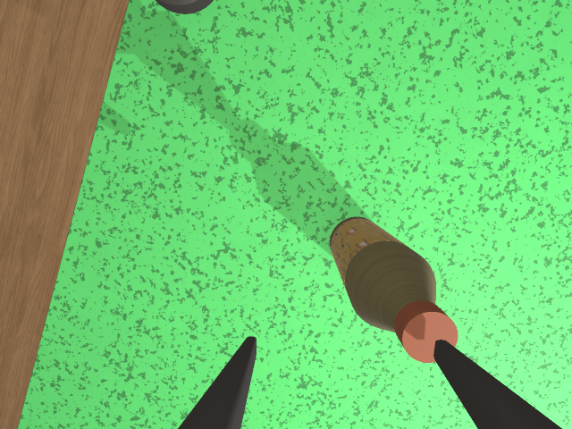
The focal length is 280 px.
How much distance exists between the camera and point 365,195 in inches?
13.22

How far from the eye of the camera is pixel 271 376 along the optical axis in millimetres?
380

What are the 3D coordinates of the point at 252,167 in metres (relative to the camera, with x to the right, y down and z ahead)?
(-0.040, -0.057, 0.338)

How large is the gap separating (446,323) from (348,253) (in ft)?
0.343

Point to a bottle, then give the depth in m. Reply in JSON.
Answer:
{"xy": [391, 286], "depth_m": 0.176}

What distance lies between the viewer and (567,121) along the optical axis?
310mm

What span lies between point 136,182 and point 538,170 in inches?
19.30

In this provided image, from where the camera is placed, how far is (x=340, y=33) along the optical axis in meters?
0.310

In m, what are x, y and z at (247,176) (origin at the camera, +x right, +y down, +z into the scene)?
(-0.047, -0.046, 0.340)

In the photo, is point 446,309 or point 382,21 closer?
point 382,21

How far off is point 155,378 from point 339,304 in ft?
0.895

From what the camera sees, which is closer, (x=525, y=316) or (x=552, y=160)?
(x=552, y=160)

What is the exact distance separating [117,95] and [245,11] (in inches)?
6.94

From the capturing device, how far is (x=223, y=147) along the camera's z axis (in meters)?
0.337

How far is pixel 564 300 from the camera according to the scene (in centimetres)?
34.2

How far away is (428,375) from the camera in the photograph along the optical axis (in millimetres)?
368

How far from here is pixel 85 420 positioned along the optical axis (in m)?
0.405
